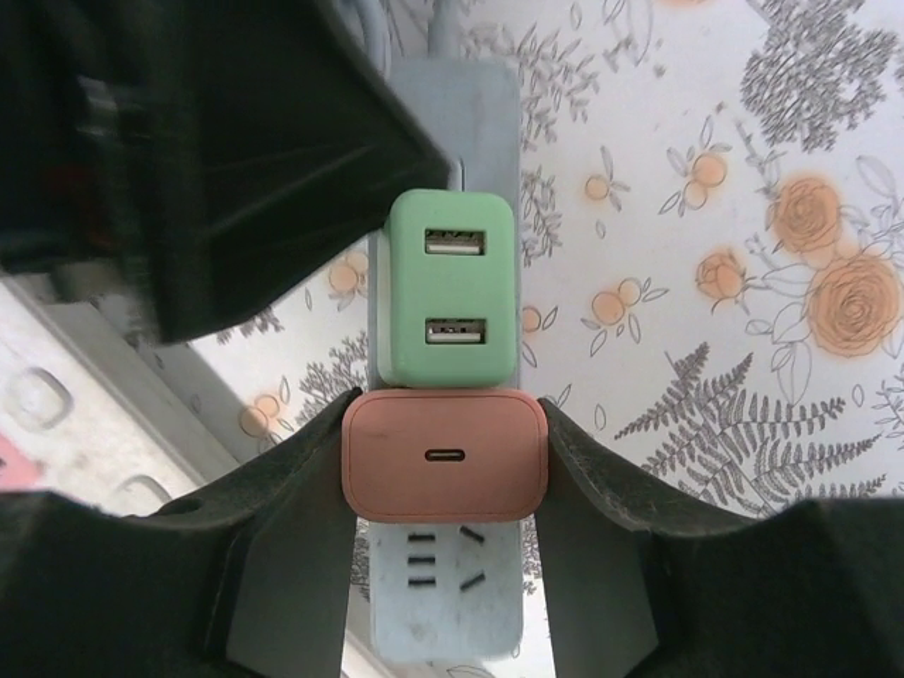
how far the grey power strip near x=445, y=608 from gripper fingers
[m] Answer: 0.053
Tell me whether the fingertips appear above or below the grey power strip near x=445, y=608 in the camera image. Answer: above
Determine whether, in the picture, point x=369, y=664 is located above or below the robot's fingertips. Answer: below
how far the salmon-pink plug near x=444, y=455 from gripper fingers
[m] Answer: 0.036
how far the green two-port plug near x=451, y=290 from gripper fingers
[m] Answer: 0.049
